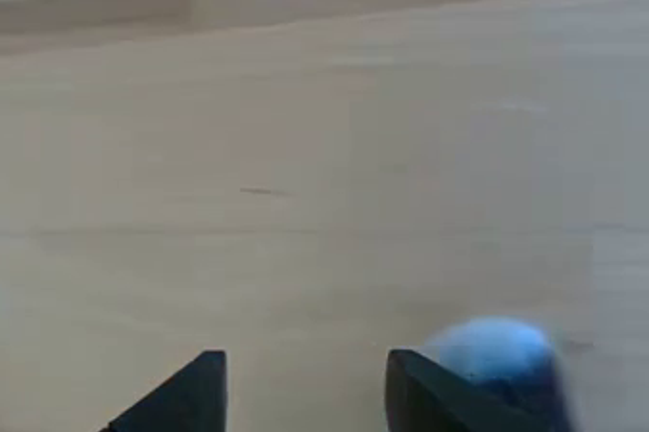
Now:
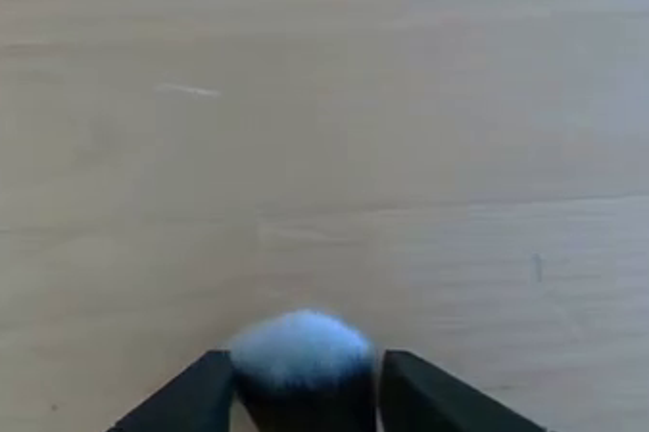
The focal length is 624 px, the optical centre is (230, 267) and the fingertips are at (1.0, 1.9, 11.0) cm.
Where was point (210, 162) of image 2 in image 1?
[524, 177]
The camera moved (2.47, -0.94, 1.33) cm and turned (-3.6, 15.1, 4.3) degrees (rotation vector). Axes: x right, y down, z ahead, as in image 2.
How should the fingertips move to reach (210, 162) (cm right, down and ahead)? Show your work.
In image 1: (524, 177)
Lens distortion: small
With the camera's turn undone = (524, 177) rotated by (3.6, -15.1, -4.3) degrees = (335, 131)
Shift in x = 335 − 210 = 125 px
Pixels from centre = 335 − 230 = 105 px
Depth = (focal length × move right − pixels from centre × move ahead) ÷ shift = (624 × 2.47 − 105 × 1.33) ÷ 125 = (1541.28 − 139.65) ÷ 125 = 1401.63 ÷ 125 = 11.2 cm
Right of the camera = (x − centre x) × depth ÷ focal length = (210 − 230) × 11.2 ÷ 624 = -0.4 cm
Down from the camera = (y − centre y) × depth ÷ focal length = (162 − 267) × 11.2 ÷ 624 = -1.9 cm
Offset = (right, down, depth) − fingertips = (-0.4, -1.9, 11.2) − (1.0, 1.9, 11.0) = (-1.4, -3.8, 0.2) cm
Between the fingers? no
